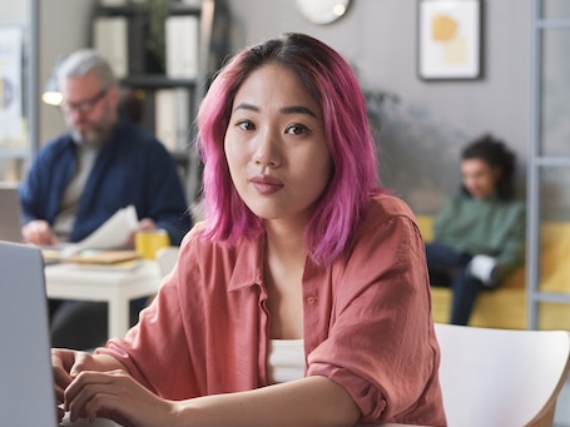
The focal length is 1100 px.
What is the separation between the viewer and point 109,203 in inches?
155

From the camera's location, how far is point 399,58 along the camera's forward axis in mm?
5694

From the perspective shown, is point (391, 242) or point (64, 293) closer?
point (391, 242)

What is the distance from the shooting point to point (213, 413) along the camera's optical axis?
1.24 m

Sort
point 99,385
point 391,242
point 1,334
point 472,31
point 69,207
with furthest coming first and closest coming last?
point 472,31
point 69,207
point 391,242
point 99,385
point 1,334

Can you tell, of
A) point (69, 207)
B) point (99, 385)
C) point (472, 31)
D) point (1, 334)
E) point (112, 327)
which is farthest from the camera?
point (472, 31)

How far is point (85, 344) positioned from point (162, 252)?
91 cm

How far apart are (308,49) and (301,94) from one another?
7cm

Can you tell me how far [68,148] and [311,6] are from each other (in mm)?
2211

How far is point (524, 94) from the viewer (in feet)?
17.8

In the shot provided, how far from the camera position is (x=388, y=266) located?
4.66ft

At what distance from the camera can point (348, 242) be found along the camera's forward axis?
1.49 metres

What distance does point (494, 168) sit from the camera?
5.23m

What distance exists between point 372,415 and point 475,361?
0.44 m

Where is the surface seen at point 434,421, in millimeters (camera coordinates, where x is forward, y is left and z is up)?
(1526, -207, -289)

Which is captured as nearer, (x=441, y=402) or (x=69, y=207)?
(x=441, y=402)

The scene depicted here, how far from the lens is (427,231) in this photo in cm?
559

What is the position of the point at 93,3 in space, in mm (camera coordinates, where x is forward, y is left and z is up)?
(6147, 1070, 1175)

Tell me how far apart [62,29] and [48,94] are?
5.84ft

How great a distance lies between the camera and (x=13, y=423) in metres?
1.06

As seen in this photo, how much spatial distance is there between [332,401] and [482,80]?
441 centimetres

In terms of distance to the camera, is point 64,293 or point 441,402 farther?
point 64,293

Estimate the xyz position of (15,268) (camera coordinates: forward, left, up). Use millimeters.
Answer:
(999, 245, -50)
